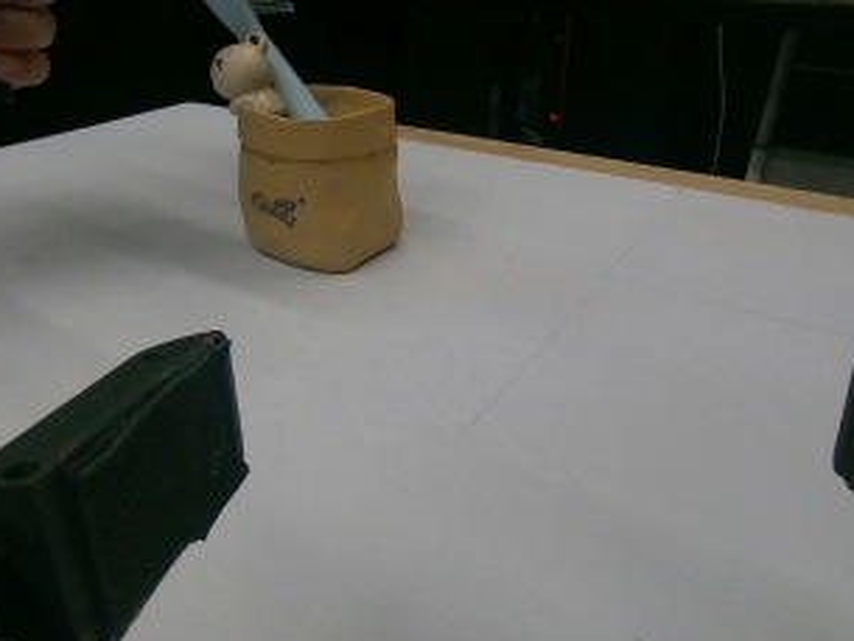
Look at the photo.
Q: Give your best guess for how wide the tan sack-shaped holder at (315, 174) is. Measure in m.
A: ~0.077 metres
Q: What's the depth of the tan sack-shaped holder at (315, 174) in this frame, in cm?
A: ~28.1 centimetres
